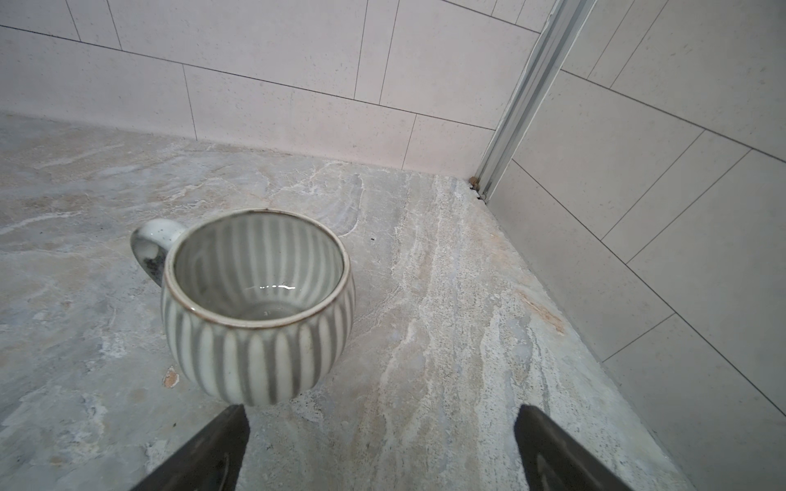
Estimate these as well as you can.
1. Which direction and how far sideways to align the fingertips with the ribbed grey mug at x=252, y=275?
Left: 8.4 cm.
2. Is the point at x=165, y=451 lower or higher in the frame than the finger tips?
Lower.
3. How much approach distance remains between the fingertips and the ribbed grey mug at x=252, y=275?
10.4 cm.
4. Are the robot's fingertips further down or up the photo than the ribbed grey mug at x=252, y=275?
Down.
